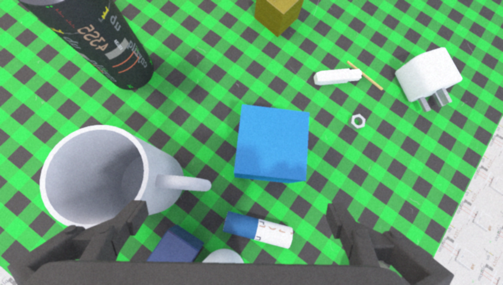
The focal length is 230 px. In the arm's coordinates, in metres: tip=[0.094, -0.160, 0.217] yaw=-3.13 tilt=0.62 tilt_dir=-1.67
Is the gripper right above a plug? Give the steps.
Plug: pixel (336, 76)
Spot straight below the gripper: (236, 199)
Gap right in the picture ≈ 0.118 m
Gap up in the picture ≈ 0.148 m
Picture right, in the arm's axes = (cos(yaw), sin(yaw)) = (cos(-3.13), sin(-3.13)) = (-1.000, -0.012)
Picture up, in the arm's axes = (-sin(yaw), cos(yaw)) = (0.012, -1.000)
Move = gap right * picture right + gap up * picture up = 0.118 * (-1.000, -0.012) + 0.148 * (0.012, -1.000) = (-0.116, -0.149) m
New position = tip + move = (0.094, -0.160) + (-0.116, -0.149) = (-0.022, -0.309) m
Distance to move = sqrt((-0.116)^2 + (-0.149)^2) = 0.189 m
Lined up (within 0.02 m)? 0.189 >= 0.02, so no
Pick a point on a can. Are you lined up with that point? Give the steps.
Can: pixel (98, 38)
Spot straight below the gripper: (236, 199)
Gap right in the picture ≈ -0.116 m
Gap up in the picture ≈ 0.129 m
Picture right, in the arm's axes = (cos(yaw), sin(yaw)) = (cos(-3.13), sin(-3.13)) = (-1.000, -0.012)
Picture up, in the arm's axes = (-sin(yaw), cos(yaw)) = (0.012, -1.000)
Move = gap right * picture right + gap up * picture up = -0.116 * (-1.000, -0.012) + 0.129 * (0.012, -1.000) = (0.118, -0.128) m
New position = tip + move = (0.094, -0.160) + (0.118, -0.128) = (0.212, -0.288) m
Distance to move = sqrt(0.118^2 + (-0.128)^2) = 0.174 m
Lined up (within 0.02 m)? 0.174 >= 0.02, so no
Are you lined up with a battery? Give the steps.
Battery: pixel (258, 230)
Spot straight below the gripper: (236, 199)
Gap right in the picture ≈ 0.022 m
Gap up in the picture ≈ -0.028 m
Picture right, in the arm's axes = (cos(yaw), sin(yaw)) = (cos(-3.13), sin(-3.13)) = (-1.000, -0.012)
Picture up, in the arm's axes = (-sin(yaw), cos(yaw)) = (0.012, -1.000)
Move = gap right * picture right + gap up * picture up = 0.022 * (-1.000, -0.012) + (-0.028) * (0.012, -1.000) = (-0.022, 0.028) m
New position = tip + move = (0.094, -0.160) + (-0.022, 0.028) = (0.072, -0.132) m
Distance to move = sqrt((-0.022)^2 + 0.028^2) = 0.036 m
Lined up (within 0.02 m)? 0.036 >= 0.02, so no
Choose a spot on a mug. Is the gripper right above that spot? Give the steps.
Mug: pixel (109, 176)
Spot straight below the gripper: (236, 199)
Gap right in the picture ≈ -0.125 m
Gap up in the picture ≈ 0.022 m
Picture right, in the arm's axes = (cos(yaw), sin(yaw)) = (cos(-3.13), sin(-3.13)) = (-1.000, -0.012)
Picture up, in the arm's axes = (-sin(yaw), cos(yaw)) = (0.012, -1.000)
Move = gap right * picture right + gap up * picture up = -0.125 * (-1.000, -0.012) + 0.022 * (0.012, -1.000) = (0.125, -0.020) m
New position = tip + move = (0.094, -0.160) + (0.125, -0.020) = (0.219, -0.180) m
Distance to move = sqrt(0.125^2 + (-0.020)^2) = 0.127 m
Lined up (within 0.02 m)? 0.127 >= 0.02, so no
